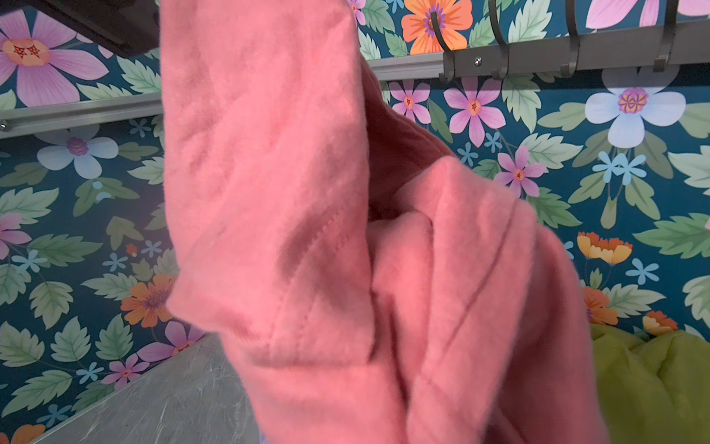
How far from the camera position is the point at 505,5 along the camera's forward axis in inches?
13.67

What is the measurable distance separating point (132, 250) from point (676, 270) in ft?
2.672

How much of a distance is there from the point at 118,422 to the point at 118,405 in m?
0.037

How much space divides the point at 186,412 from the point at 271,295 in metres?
0.554

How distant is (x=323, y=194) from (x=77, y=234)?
2.139 feet

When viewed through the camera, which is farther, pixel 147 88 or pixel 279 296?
pixel 147 88

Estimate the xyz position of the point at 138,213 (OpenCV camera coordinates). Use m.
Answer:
(-0.374, -0.013, 0.623)

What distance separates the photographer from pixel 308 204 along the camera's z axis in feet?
0.279

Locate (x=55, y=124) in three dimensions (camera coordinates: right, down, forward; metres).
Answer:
(-0.399, -0.122, 0.502)

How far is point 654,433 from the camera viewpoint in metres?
0.211

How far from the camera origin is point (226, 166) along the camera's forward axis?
15.2cm

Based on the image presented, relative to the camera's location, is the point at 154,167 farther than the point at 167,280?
No

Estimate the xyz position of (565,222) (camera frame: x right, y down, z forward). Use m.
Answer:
(0.272, 0.001, 0.369)

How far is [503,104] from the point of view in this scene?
386 millimetres

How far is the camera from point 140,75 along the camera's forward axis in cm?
57.5

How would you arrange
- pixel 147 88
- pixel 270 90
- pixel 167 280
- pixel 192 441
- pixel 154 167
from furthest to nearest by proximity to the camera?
1. pixel 167 280
2. pixel 154 167
3. pixel 147 88
4. pixel 192 441
5. pixel 270 90

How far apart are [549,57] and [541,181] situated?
0.142m

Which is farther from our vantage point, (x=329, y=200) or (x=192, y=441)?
(x=192, y=441)

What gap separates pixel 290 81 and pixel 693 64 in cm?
31.3

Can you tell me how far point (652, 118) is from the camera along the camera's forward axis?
0.883 feet

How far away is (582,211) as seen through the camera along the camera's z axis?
0.349 meters

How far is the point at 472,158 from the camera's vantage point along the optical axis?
449 mm

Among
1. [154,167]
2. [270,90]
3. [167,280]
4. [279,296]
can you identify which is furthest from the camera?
[167,280]
